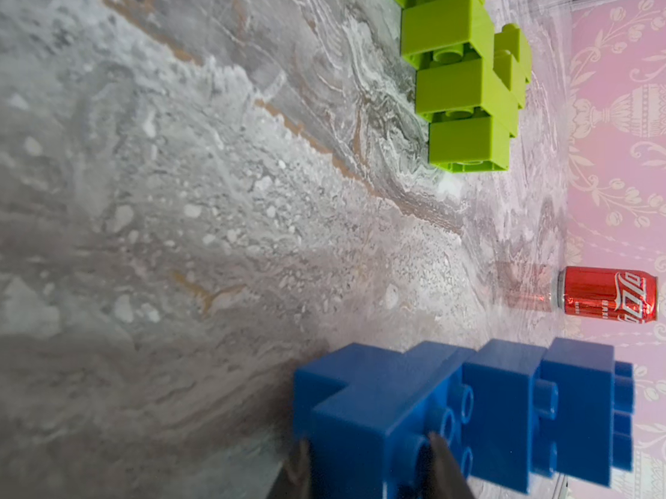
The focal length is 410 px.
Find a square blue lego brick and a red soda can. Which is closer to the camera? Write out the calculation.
Square blue lego brick: pixel (404, 396), depth: about 9.7 cm
Red soda can: pixel (609, 293), depth: about 53.4 cm
Compare the depths: 9.7 < 53.4
Answer: square blue lego brick
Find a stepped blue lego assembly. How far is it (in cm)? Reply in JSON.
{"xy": [528, 408], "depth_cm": 11.2}
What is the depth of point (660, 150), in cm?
64.7
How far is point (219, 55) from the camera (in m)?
0.099
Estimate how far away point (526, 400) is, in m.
0.112
